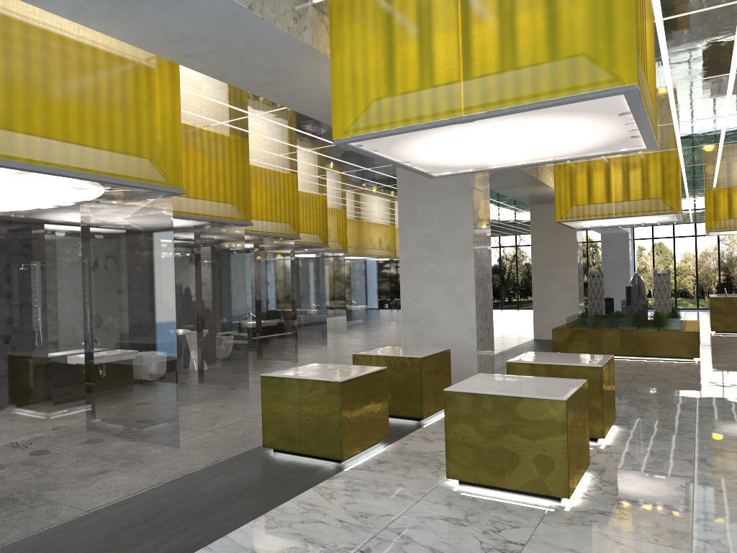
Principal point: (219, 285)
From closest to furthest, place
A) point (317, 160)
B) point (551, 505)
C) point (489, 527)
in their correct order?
point (489, 527) → point (551, 505) → point (317, 160)

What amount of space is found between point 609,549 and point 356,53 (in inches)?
224

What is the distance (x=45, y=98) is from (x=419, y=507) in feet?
20.8

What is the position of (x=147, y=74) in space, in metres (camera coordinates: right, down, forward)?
(-1.02, -3.02, 8.79)

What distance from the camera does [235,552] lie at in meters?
5.62

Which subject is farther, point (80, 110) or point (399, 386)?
point (399, 386)

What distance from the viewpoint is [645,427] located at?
986 centimetres

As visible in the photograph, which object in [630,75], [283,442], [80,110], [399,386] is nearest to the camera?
[630,75]

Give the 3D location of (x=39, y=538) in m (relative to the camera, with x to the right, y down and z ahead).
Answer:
(-1.79, 2.49, 6.07)

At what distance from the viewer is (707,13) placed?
26.8 feet

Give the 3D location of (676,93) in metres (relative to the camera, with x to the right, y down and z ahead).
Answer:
(8.74, -3.68, 11.73)

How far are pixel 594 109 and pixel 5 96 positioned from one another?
20.7 feet

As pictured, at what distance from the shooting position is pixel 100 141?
8074 mm

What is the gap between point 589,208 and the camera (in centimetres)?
1833

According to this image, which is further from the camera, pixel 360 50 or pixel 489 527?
pixel 360 50

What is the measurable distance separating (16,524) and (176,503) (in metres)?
1.72

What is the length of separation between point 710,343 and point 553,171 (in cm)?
869

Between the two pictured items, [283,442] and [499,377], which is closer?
[499,377]

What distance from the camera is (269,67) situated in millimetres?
8248

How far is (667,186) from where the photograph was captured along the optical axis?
17167mm

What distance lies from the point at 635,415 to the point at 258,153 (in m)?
10.0

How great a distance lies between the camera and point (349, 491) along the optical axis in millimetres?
7189

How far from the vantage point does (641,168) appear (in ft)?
57.5
